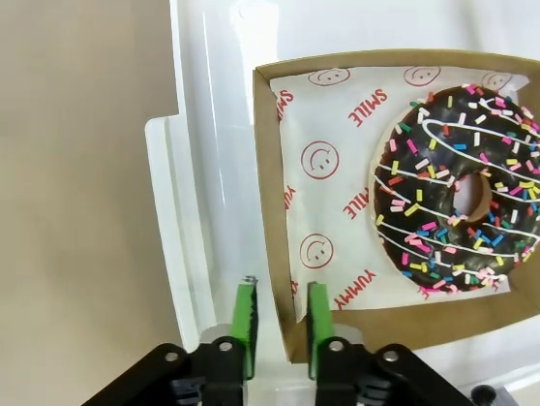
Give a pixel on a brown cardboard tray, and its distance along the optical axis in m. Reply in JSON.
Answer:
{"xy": [273, 159], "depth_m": 0.151}

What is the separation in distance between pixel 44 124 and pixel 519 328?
31.8cm

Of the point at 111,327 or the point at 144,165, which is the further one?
the point at 111,327

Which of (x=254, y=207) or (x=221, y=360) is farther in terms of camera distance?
(x=254, y=207)

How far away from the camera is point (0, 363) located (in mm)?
216

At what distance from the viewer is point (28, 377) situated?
21.5cm

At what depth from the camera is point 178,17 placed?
0.138 meters

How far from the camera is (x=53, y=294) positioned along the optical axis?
7.69 inches

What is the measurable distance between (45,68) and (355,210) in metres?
0.192

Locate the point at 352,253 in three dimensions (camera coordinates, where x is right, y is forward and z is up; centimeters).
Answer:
(4.0, 16.6, -2.4)

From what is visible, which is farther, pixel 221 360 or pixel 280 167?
pixel 280 167

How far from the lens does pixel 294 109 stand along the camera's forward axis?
0.152 metres

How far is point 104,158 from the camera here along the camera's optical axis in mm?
176

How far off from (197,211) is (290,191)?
43mm

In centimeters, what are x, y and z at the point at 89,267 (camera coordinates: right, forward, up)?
(-10.8, 19.0, -3.9)

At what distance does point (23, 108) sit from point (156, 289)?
138 millimetres

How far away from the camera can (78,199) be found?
0.595 feet

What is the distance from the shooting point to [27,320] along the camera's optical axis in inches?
7.96
